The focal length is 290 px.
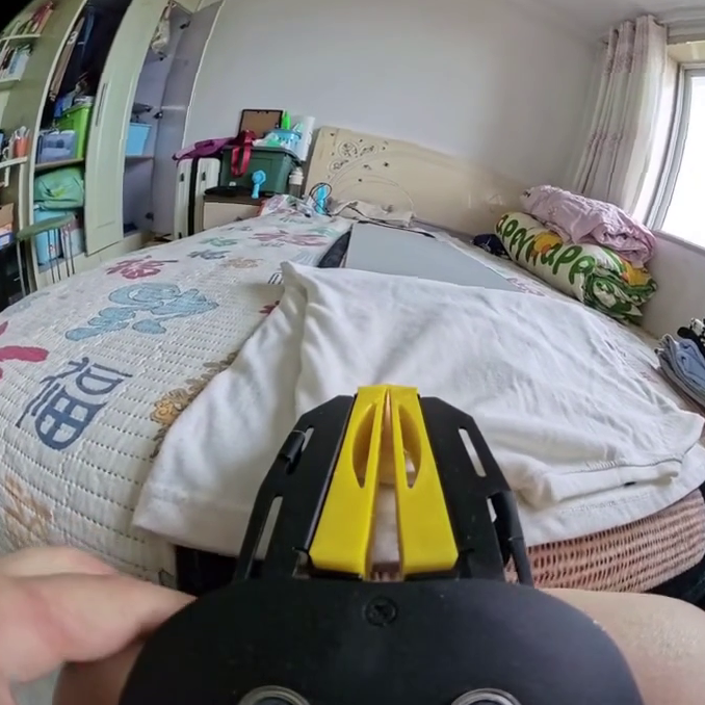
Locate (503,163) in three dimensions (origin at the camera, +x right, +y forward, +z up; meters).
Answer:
(1.626, 2.671, 2.195)

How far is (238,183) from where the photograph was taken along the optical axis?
2.60 meters

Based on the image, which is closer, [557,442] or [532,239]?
[557,442]

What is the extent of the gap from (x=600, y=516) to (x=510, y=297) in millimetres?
484

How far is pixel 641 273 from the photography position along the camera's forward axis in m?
1.48

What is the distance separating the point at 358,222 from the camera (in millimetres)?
2150

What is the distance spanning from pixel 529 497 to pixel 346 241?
3.666ft

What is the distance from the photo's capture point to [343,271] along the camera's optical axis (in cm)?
57.6

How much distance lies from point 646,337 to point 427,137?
282.6 centimetres

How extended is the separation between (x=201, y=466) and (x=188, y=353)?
20.5cm

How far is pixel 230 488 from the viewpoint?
17.7cm

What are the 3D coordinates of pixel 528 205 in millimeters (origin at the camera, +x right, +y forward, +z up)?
(1607, 2270, 1440)

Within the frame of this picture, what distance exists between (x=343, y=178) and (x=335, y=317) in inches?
118.69

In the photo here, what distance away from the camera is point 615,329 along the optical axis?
116.2cm

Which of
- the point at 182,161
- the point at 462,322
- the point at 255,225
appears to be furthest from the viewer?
the point at 182,161

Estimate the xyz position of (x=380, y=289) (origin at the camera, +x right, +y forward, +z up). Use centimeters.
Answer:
(4.9, 52.8, 11.5)

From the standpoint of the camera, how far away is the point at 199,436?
20.7 cm

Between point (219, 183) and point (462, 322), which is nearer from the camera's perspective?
point (462, 322)

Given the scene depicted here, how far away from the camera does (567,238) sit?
1.69m

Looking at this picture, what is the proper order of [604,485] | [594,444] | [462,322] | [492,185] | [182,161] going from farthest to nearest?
1. [492,185]
2. [182,161]
3. [462,322]
4. [594,444]
5. [604,485]

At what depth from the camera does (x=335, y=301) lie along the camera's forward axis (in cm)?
45.2

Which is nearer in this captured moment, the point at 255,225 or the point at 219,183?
the point at 255,225

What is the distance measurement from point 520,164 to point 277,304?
3604mm
